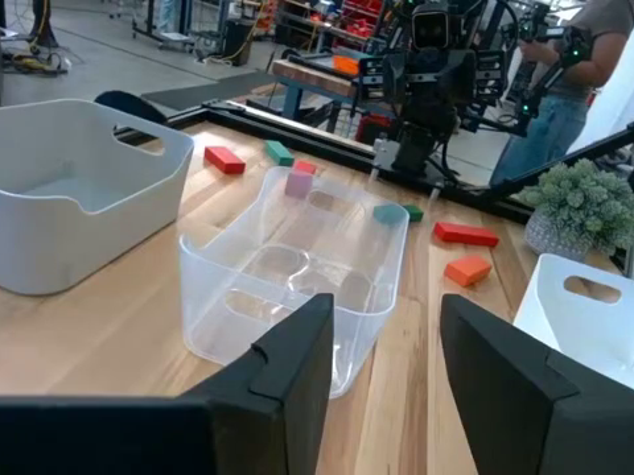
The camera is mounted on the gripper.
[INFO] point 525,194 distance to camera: 59.2cm
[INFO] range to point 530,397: 6.2cm
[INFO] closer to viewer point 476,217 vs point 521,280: Point 521,280
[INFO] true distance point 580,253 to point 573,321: 19.1cm
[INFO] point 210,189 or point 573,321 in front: Point 573,321
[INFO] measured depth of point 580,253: 55.1cm
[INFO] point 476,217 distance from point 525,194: 9.7cm
